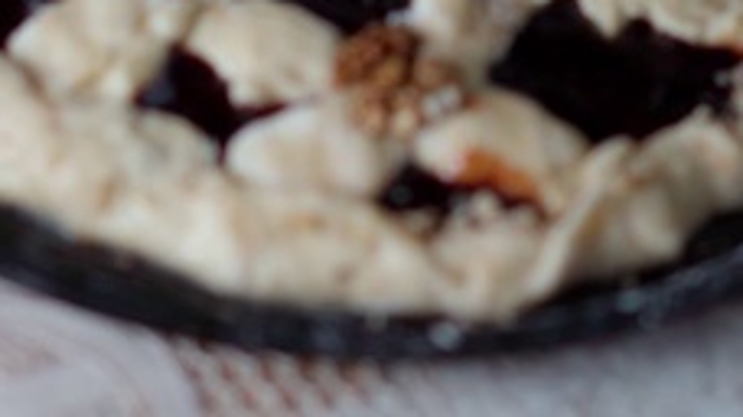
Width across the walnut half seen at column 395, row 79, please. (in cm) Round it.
about 2 centimetres
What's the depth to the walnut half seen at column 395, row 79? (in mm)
about 669 millimetres
